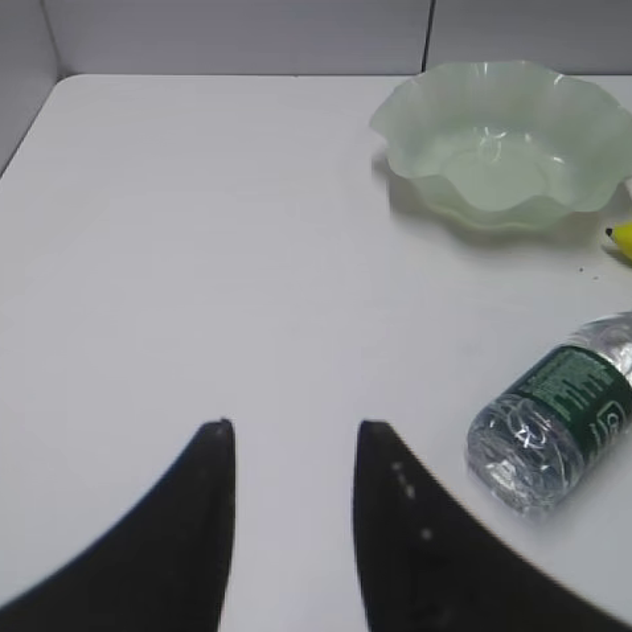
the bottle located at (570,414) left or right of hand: Right.
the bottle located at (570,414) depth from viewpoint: 34.2 cm.
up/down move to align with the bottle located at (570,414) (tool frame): 10.6 cm down.
